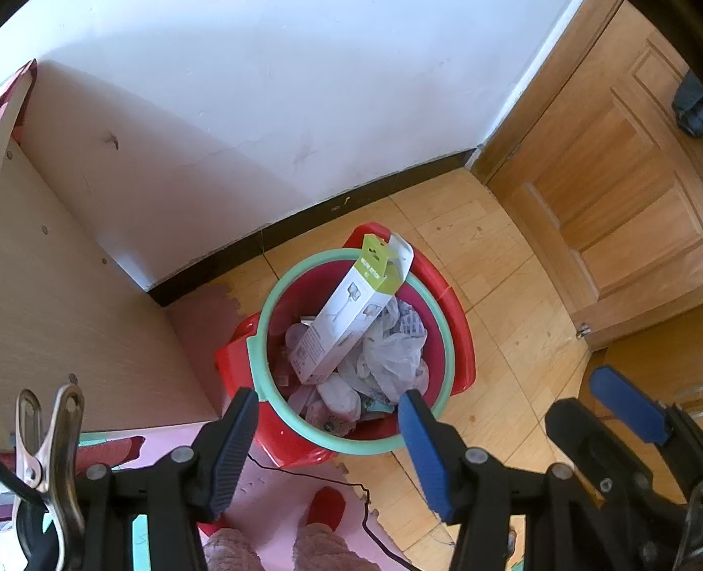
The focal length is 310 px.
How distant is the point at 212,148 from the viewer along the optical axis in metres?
0.472

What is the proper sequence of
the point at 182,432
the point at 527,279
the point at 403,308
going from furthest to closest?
the point at 527,279 > the point at 182,432 > the point at 403,308

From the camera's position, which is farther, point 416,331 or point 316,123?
point 316,123

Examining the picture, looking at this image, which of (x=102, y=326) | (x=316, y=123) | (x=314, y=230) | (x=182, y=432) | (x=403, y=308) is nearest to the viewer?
(x=102, y=326)

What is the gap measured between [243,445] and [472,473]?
7.3 cm

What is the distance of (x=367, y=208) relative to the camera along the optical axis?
1049mm

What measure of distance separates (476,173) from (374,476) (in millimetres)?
1275

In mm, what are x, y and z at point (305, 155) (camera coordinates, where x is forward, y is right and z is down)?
(653, -99, -299)

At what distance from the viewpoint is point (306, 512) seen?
0.644 meters

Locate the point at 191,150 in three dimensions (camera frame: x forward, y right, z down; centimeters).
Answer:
(44.1, -26.6, -23.9)

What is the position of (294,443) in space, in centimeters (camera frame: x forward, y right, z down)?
(47.7, -9.6, 27.4)

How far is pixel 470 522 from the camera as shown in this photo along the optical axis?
0.164 feet

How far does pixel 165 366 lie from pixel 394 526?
744 mm

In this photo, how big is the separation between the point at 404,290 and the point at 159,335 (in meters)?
0.523

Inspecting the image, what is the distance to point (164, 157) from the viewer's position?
41.4cm

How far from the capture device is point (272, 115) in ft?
1.607

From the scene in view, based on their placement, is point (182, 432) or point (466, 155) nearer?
point (182, 432)

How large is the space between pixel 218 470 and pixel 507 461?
107.5 centimetres

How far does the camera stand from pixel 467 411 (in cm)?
85.0

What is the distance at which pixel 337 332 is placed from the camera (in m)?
0.377

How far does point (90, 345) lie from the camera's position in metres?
0.237

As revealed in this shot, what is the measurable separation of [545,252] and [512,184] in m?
0.310

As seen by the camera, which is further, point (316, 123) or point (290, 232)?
point (290, 232)
